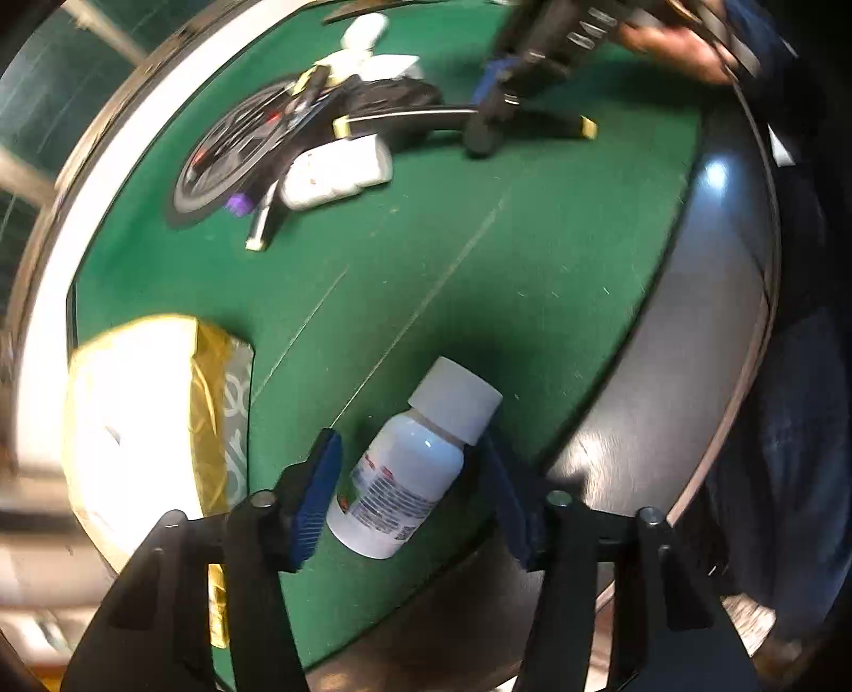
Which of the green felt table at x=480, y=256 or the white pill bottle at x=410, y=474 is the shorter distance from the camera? white pill bottle
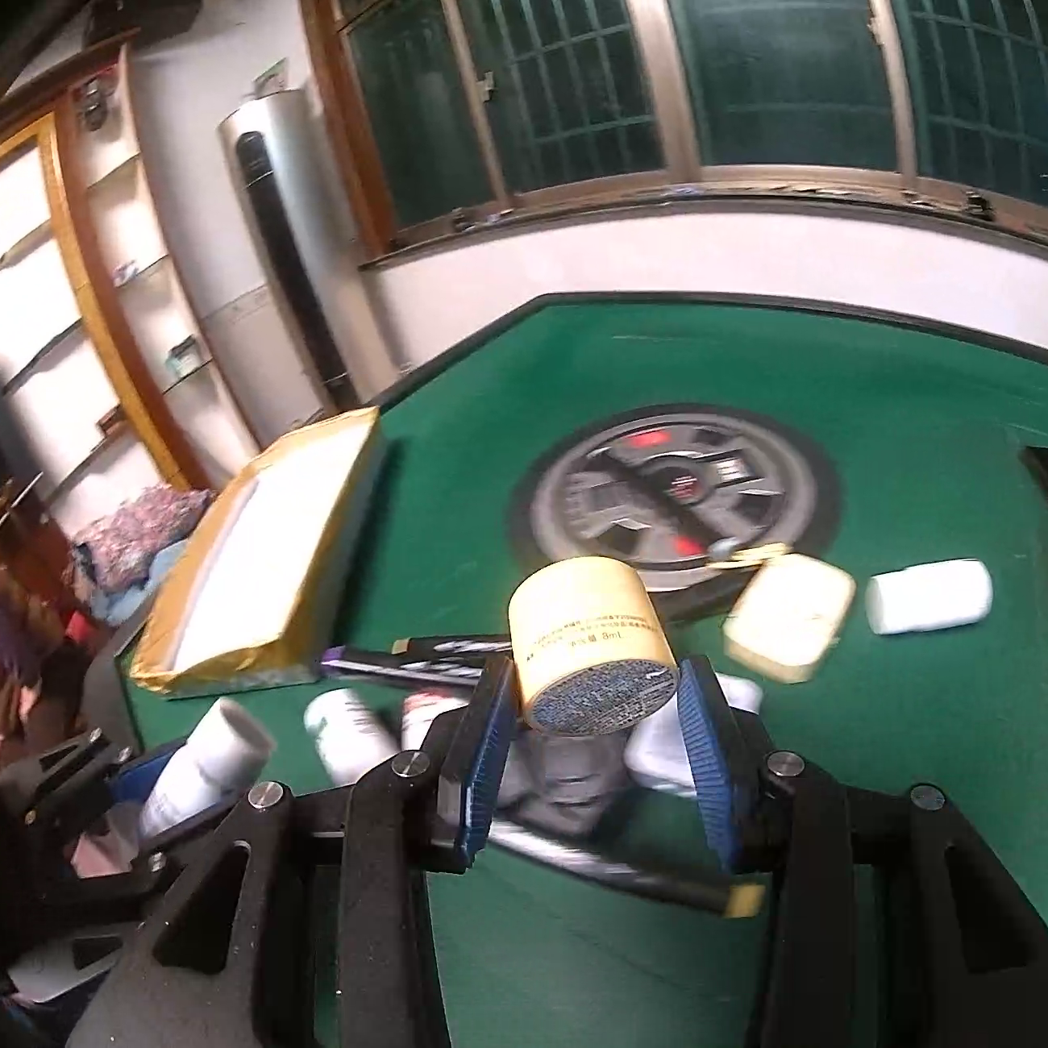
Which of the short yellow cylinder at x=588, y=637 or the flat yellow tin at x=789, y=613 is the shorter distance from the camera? short yellow cylinder
